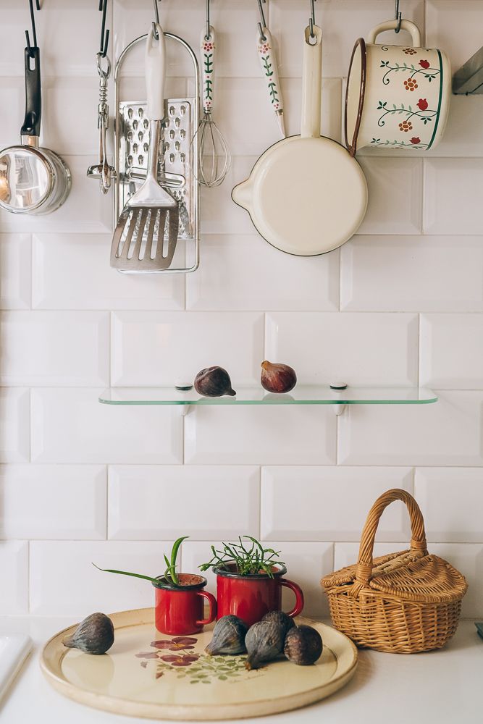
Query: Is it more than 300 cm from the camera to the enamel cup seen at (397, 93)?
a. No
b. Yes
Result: a
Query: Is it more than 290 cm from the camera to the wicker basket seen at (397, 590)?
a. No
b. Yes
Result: a
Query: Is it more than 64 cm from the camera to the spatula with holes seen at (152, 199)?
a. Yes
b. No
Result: a
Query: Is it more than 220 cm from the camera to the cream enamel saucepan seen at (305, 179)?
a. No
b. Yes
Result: a
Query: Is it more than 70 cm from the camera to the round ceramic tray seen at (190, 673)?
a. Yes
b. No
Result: a
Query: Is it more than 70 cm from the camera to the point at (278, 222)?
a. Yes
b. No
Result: a
